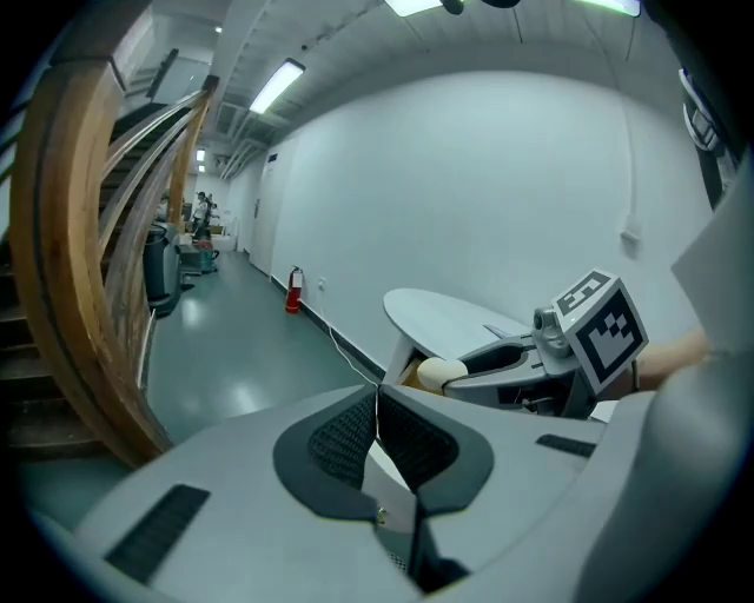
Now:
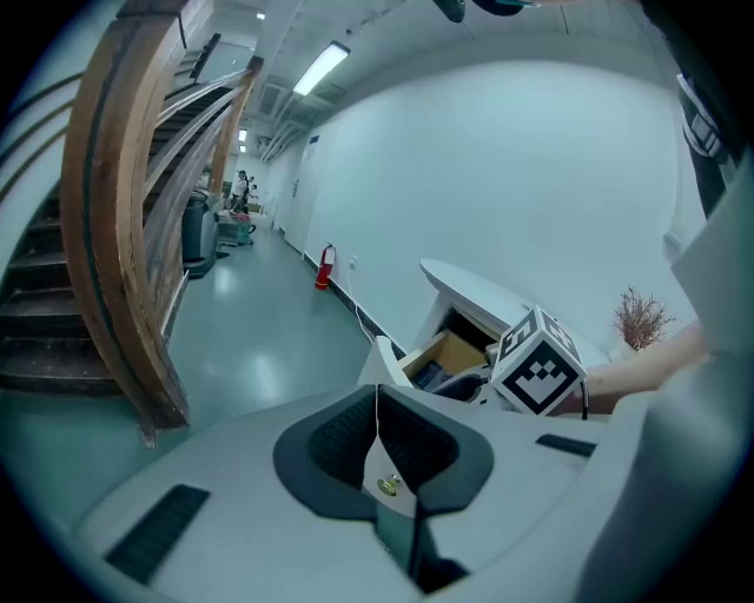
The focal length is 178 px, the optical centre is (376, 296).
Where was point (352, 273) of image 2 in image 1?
[322, 295]
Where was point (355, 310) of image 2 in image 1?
[329, 331]
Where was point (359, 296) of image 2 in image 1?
[332, 317]
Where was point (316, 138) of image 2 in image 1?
[274, 156]
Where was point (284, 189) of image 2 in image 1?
[246, 208]
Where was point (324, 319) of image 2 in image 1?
[299, 345]
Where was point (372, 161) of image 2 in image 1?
[332, 181]
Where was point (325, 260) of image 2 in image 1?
[293, 284]
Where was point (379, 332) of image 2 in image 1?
[356, 352]
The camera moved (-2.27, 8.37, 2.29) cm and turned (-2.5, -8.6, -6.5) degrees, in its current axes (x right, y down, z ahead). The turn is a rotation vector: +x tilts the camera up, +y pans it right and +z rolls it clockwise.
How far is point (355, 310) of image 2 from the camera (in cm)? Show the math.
Same point in image 1: (329, 331)
Lens distortion: small
Corrected for the turn = (329, 331) rotated by (2.5, 8.6, 6.5) degrees = (354, 318)
Shift in y = 318 - 310 = 8 px, too small to triangulate
Estimated depth ≈ 164.3 cm
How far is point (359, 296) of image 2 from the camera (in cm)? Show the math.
Same point in image 1: (332, 317)
Lens distortion: small
Corrected for the turn = (332, 317) rotated by (2.5, 8.6, 6.5) degrees = (358, 305)
Shift in y = 305 - 296 = 9 px, too small to triangulate
Estimated depth ≈ 158.0 cm
